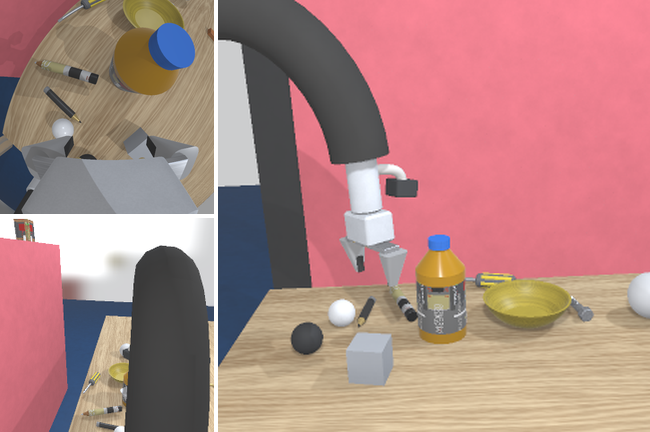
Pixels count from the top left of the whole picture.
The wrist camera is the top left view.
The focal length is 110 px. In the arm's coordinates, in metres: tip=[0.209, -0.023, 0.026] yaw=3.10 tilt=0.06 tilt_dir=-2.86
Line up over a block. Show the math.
Block: at (138, 145)
Where the gripper would land: (106, 117)
Error right in the image: about 0.049 m
Error up in the image: about -0.037 m
Image right, in the arm's axes = (cos(yaw), sin(yaw)) = (cos(3.10), sin(3.10)) = (-0.999, 0.042)
Image up, in the arm's axes = (-sin(yaw), cos(yaw)) = (-0.042, -0.999)
Move = error right * image right + error up * image up = 0.049 * (-0.999, 0.042) + (-0.037) * (-0.042, -0.999) = (-0.047, 0.039) m
New position = tip + move = (0.209, -0.023) + (-0.047, 0.039) = (0.162, 0.016) m
Length of the move = sqrt((-0.047)^2 + 0.039^2) = 0.061 m
Lined up already (within 0.02 m)? 0.061 >= 0.02, so no
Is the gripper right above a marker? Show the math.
Marker: at (60, 104)
Where the gripper would land: (106, 117)
Error right in the image: about -0.080 m
Error up in the image: about 0.027 m
Image right, in the arm's axes = (cos(yaw), sin(yaw)) = (cos(3.10), sin(3.10)) = (-0.999, 0.042)
Image up, in the arm's axes = (-sin(yaw), cos(yaw)) = (-0.042, -0.999)
Move = error right * image right + error up * image up = -0.080 * (-0.999, 0.042) + 0.027 * (-0.042, -0.999) = (0.079, -0.030) m
New position = tip + move = (0.209, -0.023) + (0.079, -0.030) = (0.288, -0.053) m
Length of the move = sqrt(0.079^2 + (-0.030)^2) = 0.085 m
Lined up (within 0.02 m)? 0.085 >= 0.02, so no
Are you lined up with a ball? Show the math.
Ball: at (62, 128)
Where the gripper would land: (106, 117)
Error right in the image: about -0.072 m
Error up in the image: about -0.009 m
Image right, in the arm's axes = (cos(yaw), sin(yaw)) = (cos(3.10), sin(3.10)) = (-0.999, 0.042)
Image up, in the arm's axes = (-sin(yaw), cos(yaw)) = (-0.042, -0.999)
Move = error right * image right + error up * image up = -0.072 * (-0.999, 0.042) + (-0.009) * (-0.042, -0.999) = (0.072, 0.006) m
New position = tip + move = (0.209, -0.023) + (0.072, 0.006) = (0.281, -0.017) m
Length of the move = sqrt(0.072^2 + 0.006^2) = 0.072 m
Lined up (within 0.02 m)? 0.072 >= 0.02, so no
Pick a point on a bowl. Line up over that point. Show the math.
Bowl: at (151, 13)
Where the gripper would land: (106, 117)
Error right in the image: about 0.095 m
Error up in the image: about 0.221 m
Image right, in the arm's axes = (cos(yaw), sin(yaw)) = (cos(3.10), sin(3.10)) = (-0.999, 0.042)
Image up, in the arm's axes = (-sin(yaw), cos(yaw)) = (-0.042, -0.999)
Move = error right * image right + error up * image up = 0.095 * (-0.999, 0.042) + 0.221 * (-0.042, -0.999) = (-0.104, -0.217) m
New position = tip + move = (0.209, -0.023) + (-0.104, -0.217) = (0.105, -0.240) m
Length of the move = sqrt((-0.104)^2 + (-0.217)^2) = 0.241 m
Lined up already (within 0.02 m)? 0.241 >= 0.02, so no
